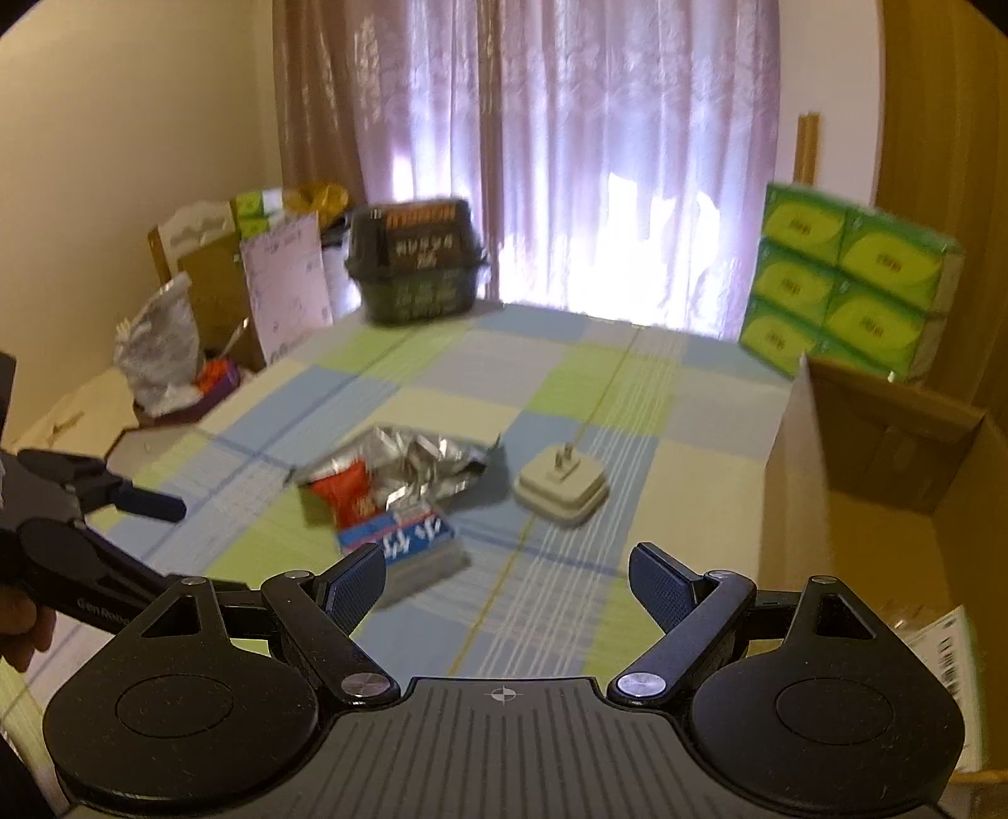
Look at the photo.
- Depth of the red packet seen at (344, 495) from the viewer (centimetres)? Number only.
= 33.5
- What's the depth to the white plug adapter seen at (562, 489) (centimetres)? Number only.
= 35.7
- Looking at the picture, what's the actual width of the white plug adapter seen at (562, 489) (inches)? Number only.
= 2.6
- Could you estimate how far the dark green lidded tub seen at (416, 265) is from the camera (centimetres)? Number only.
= 60.2
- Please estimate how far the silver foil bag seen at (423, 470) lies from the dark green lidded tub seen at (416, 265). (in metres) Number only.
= 0.344
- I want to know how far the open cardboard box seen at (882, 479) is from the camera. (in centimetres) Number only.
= 33.5
